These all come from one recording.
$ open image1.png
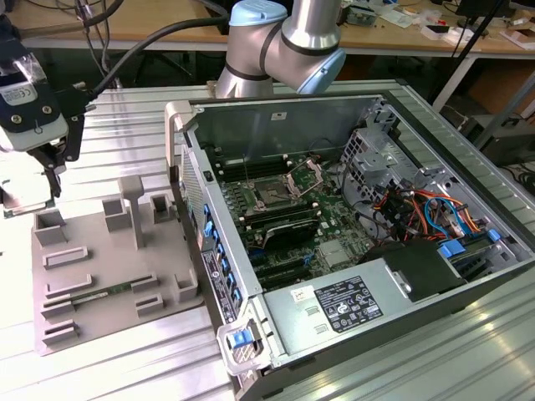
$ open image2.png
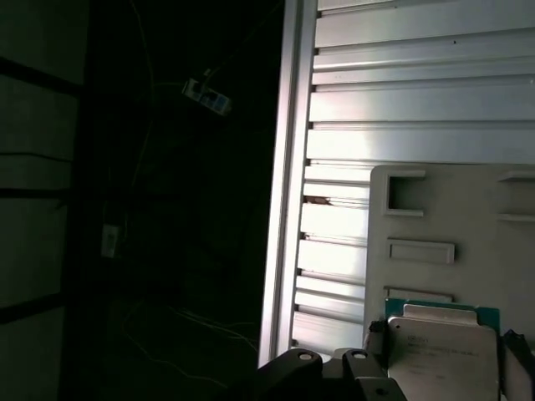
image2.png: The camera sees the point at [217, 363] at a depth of 1.23 m.
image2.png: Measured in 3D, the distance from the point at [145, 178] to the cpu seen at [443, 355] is 1.31 m.
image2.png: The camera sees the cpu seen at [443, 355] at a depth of 0.15 m.
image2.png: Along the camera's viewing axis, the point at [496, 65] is 0.25 m out.
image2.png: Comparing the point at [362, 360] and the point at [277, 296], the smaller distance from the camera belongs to the point at [362, 360].
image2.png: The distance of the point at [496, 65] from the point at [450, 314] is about 0.20 m.
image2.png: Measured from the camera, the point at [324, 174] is 0.28 m away.
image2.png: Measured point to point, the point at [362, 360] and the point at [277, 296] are 0.17 m apart.
